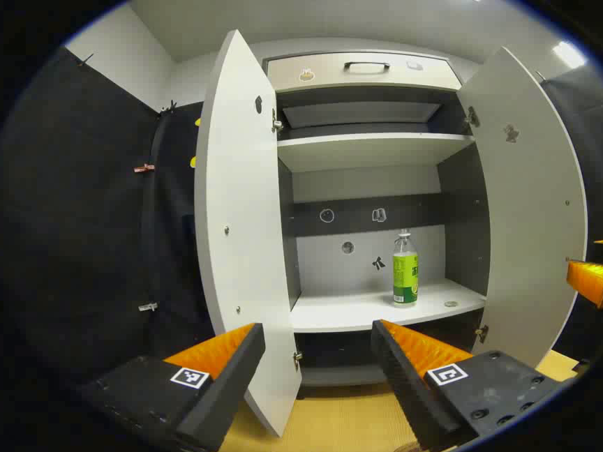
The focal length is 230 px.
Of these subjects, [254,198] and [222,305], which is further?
[254,198]

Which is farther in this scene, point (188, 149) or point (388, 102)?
point (188, 149)

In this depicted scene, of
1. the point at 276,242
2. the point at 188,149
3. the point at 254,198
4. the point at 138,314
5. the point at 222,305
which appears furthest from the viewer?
the point at 188,149

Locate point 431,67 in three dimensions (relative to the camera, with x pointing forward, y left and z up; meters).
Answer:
(0.380, -0.349, 0.495)

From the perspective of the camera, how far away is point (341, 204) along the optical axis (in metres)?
0.711

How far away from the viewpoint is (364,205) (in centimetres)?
70.1

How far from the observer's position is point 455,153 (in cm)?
50.9

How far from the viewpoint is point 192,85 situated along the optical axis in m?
0.936

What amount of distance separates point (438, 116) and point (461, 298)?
0.624 meters

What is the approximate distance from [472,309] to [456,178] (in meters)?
0.424

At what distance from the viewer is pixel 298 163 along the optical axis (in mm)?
623

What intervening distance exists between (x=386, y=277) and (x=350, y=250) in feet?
0.537

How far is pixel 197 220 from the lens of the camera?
188mm

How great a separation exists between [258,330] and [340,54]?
0.673m

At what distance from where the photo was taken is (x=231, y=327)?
0.652 feet

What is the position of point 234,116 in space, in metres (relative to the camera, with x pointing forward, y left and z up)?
(0.240, 0.087, 0.155)

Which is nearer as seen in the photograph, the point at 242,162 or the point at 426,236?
the point at 242,162

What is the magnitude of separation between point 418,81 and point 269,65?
392 mm

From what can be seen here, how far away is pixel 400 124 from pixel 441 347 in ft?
2.630

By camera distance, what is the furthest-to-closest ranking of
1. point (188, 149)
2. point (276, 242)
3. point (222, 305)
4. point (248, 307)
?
point (188, 149) → point (276, 242) → point (248, 307) → point (222, 305)

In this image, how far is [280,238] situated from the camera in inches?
16.92

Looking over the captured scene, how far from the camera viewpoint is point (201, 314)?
77.0 cm

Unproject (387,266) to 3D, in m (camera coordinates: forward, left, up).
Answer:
(0.695, -0.286, -0.154)
